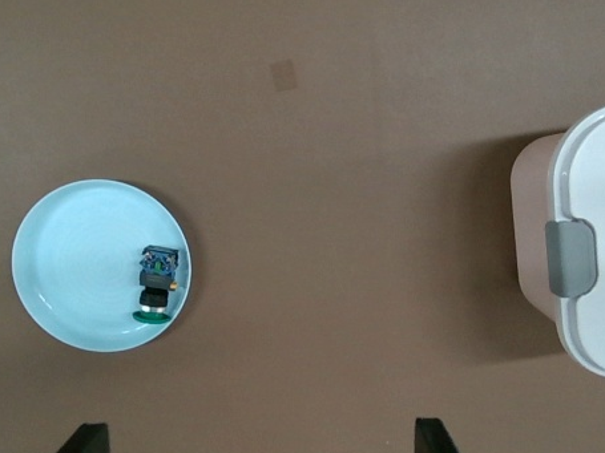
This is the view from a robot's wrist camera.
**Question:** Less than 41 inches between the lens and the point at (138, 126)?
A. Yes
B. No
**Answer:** A

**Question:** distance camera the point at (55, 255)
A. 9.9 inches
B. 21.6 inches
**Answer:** B

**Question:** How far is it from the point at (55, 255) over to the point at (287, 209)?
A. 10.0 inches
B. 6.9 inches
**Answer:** A

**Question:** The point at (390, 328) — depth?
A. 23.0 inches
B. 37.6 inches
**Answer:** A

